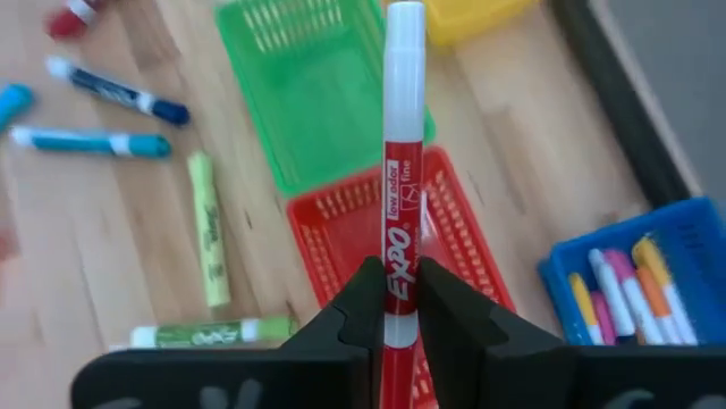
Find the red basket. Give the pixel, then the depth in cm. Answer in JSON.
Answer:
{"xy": [464, 245], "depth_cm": 26.2}

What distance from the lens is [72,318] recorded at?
0.941 feet

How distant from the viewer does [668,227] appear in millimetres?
266

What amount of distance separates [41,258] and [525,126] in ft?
1.35

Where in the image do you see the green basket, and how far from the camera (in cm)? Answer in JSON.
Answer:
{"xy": [297, 108], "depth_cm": 31.1}

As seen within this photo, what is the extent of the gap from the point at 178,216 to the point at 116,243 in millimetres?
54

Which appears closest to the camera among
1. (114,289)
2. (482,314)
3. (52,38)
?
(482,314)

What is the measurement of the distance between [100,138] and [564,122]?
0.38 m

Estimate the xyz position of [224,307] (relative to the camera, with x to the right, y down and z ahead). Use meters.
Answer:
(-0.110, 0.079, 0.288)

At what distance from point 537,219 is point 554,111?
94 millimetres

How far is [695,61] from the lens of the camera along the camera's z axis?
317 millimetres

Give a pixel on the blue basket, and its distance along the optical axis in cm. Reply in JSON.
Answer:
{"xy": [618, 245], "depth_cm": 27.8}

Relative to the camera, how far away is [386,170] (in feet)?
0.30

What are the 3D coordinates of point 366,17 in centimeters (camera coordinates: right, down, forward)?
(0.2, -14.6, 28.3)

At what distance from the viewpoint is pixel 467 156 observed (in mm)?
305

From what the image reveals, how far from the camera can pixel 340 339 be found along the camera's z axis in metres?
0.06

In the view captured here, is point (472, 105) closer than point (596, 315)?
No

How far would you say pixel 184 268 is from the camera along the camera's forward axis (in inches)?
11.51

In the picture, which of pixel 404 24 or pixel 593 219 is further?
pixel 593 219

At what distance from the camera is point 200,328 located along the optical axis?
0.27m
